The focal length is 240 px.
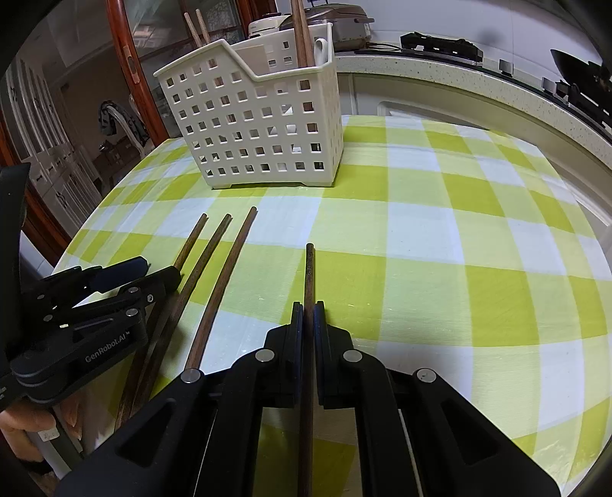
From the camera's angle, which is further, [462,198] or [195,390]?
[462,198]

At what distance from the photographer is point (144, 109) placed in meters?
0.732

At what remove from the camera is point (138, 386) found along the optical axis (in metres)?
0.113

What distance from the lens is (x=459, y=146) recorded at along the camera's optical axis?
0.771 ft

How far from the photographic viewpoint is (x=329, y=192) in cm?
20.4

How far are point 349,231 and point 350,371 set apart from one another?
0.373 ft

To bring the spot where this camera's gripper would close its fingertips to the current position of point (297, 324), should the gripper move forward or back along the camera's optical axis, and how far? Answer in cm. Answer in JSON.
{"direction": "back", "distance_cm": 3.0}

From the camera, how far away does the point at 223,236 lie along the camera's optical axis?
19.1cm

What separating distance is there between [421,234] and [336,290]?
0.076m

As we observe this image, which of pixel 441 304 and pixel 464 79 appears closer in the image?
pixel 441 304

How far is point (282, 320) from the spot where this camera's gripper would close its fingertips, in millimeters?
17

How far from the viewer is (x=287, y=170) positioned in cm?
20.3

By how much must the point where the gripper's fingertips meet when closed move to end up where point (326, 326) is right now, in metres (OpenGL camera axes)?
(0.007, 0.004, 0.029)

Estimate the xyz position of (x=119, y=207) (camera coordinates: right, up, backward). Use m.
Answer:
(-0.313, 0.076, -0.294)

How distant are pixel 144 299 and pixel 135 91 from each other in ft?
3.736

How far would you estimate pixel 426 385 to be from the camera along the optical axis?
0.060 m

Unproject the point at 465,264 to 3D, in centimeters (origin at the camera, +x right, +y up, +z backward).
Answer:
(10.7, -0.8, -13.5)

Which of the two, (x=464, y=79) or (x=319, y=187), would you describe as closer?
(x=319, y=187)

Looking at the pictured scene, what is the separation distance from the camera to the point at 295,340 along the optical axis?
3.45 inches

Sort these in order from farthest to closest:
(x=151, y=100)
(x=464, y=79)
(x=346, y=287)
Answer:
(x=151, y=100)
(x=464, y=79)
(x=346, y=287)

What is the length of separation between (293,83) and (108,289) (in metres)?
0.213

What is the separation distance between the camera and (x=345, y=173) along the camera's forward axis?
0.723 ft

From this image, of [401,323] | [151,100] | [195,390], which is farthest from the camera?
[151,100]

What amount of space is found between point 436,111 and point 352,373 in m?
0.479

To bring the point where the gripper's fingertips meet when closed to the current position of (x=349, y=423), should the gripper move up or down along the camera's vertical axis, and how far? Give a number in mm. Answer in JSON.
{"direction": "down", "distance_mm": 47}

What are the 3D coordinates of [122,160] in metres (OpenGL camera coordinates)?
(-3.840, 1.913, -3.495)
